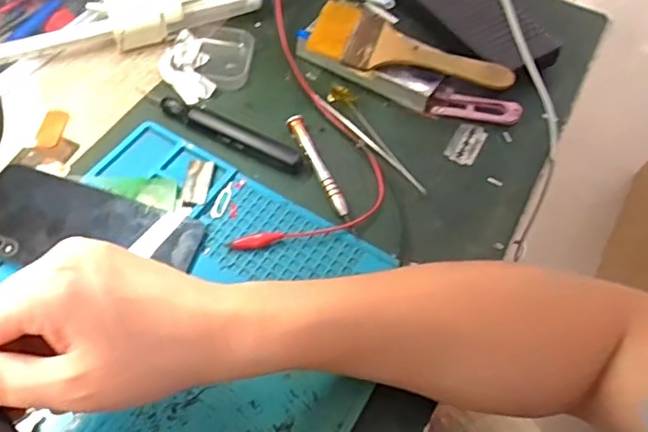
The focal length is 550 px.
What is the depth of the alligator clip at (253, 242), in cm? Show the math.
Edge pixels: (229, 247), (285, 236)
Real size across the line of sight: about 4.0 cm
Size in the image = sqrt((285 - 229)^2 + (247 - 236)^2) = 57 px
Distance = focal length * real size / size in the image = 550 * 4.0 / 57 = 38.6 cm
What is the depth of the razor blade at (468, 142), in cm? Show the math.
Edge pixels: (476, 125), (455, 163)
Real size across the line of sight: about 3.5 cm
Size in the image = sqrt((476 - 455)^2 + (163 - 125)^2) = 43 px
Distance = focal length * real size / size in the image = 550 * 3.5 / 43 = 44.8 cm
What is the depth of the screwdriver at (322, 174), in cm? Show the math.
Edge pixels: (291, 116), (346, 220)
Real size across the line of sight: about 8.7 cm
Size in the image = sqrt((346 - 291)^2 + (220 - 116)^2) = 118 px
Distance = focal length * real size / size in the image = 550 * 8.7 / 118 = 40.6 cm
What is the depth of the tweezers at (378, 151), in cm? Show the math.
Edge pixels: (327, 109), (424, 188)
Real size across the line of sight: about 9.7 cm
Size in the image = sqrt((424 - 327)^2 + (188 - 109)^2) = 125 px
Distance = focal length * real size / size in the image = 550 * 9.7 / 125 = 42.7 cm
